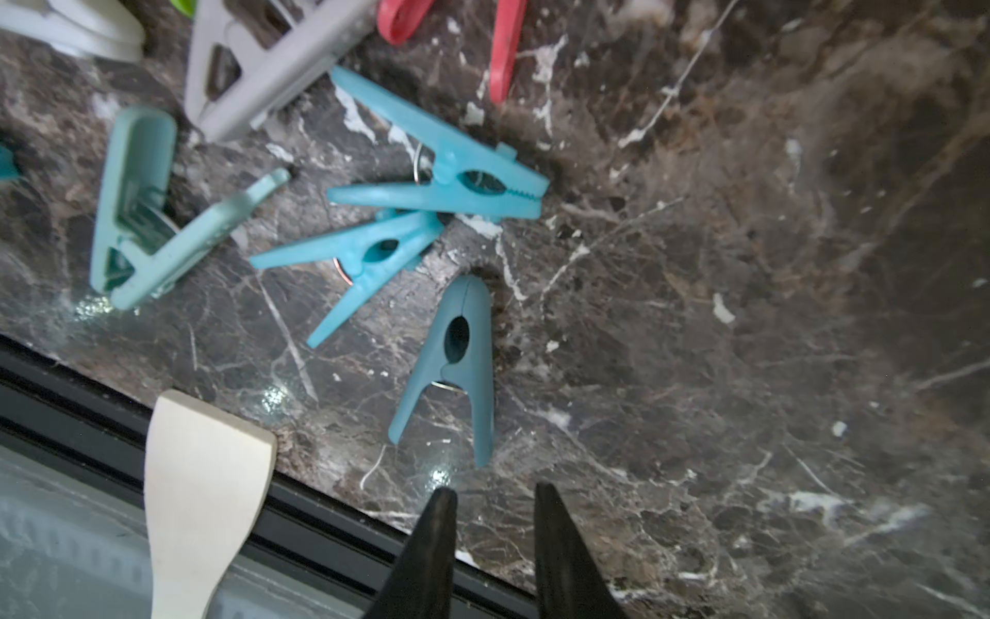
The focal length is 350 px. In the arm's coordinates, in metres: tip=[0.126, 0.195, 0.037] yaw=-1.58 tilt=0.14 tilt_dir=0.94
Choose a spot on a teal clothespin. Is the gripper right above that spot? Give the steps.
Teal clothespin: at (455, 355)
Where the gripper would land: (505, 424)
Gap right in the picture ~ -0.014 m
Gap up in the picture ~ 0.031 m
Picture right, in the arm's axes = (cos(yaw), sin(yaw)) = (cos(-1.58), sin(-1.58)) = (-0.009, -1.000)
Picture up, in the arm's axes = (-sin(yaw), cos(yaw)) = (1.000, -0.009)
Move = gap right * picture right + gap up * picture up = -0.014 * (-0.009, -1.000) + 0.031 * (1.000, -0.009) = (0.031, 0.014) m
Goal = tip + move = (0.126, 0.195) + (0.031, 0.014) = (0.157, 0.209) m
Length of the move = sqrt(0.031**2 + 0.014**2) = 0.034 m
Lined up (within 0.02 m)? 0.034 >= 0.02, so no
